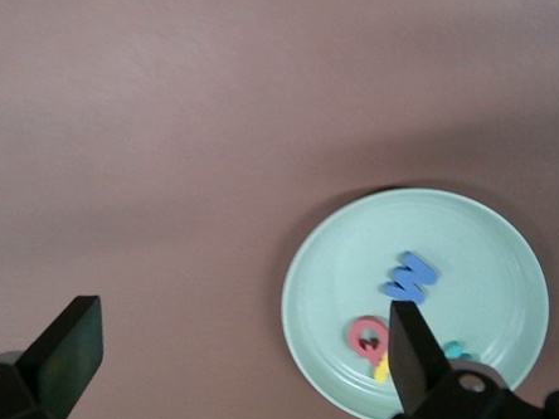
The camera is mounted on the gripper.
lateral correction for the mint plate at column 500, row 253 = Right
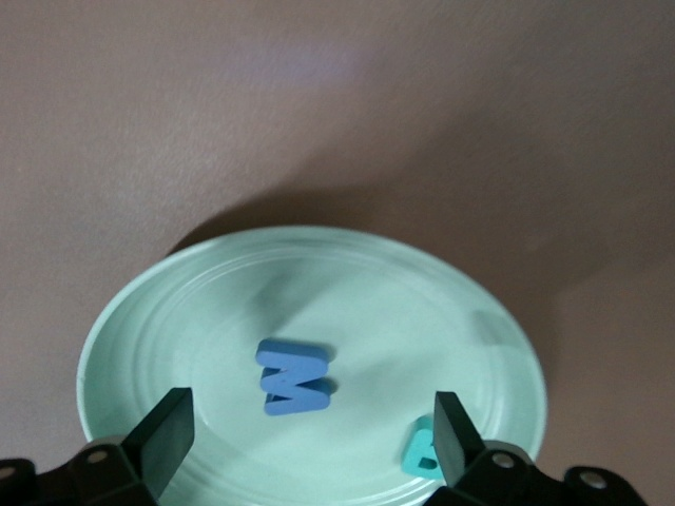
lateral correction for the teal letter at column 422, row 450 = Right
